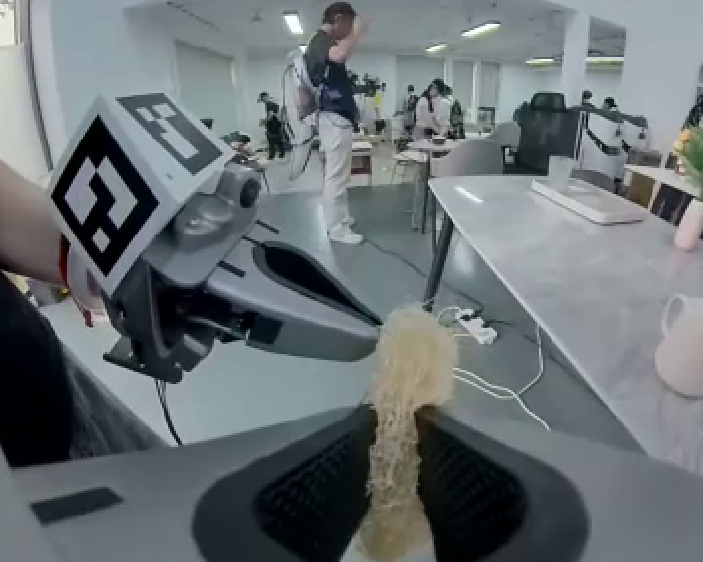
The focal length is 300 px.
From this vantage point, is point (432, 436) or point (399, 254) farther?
point (399, 254)

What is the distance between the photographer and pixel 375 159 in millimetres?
3342

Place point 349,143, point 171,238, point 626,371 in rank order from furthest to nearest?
1. point 349,143
2. point 626,371
3. point 171,238

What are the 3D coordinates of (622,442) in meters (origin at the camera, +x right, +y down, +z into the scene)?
(0.952, 0.624, 0.758)

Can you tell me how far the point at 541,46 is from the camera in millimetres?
3361

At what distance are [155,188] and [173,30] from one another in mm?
4853

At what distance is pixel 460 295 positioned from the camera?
1.57 metres

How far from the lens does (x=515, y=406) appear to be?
991 millimetres

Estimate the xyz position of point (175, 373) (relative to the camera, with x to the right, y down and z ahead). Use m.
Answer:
(-0.105, 0.055, 0.168)

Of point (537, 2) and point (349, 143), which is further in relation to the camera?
point (537, 2)

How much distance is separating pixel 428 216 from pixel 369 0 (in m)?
3.00

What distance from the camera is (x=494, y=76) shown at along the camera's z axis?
3843mm

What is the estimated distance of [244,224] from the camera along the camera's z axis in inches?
6.84

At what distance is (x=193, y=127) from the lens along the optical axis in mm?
147

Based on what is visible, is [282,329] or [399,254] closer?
[282,329]

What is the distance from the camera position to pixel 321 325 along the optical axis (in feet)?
0.47

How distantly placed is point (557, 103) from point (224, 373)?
10.235 feet

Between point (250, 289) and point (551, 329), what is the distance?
1.200 ft

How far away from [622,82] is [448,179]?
13.815 feet

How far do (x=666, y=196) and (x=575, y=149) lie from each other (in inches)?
42.00

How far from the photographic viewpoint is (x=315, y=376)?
119.7cm

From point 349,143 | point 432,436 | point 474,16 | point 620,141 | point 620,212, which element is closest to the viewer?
point 432,436

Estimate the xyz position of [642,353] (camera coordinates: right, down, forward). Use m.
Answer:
(0.360, 0.101, 0.268)
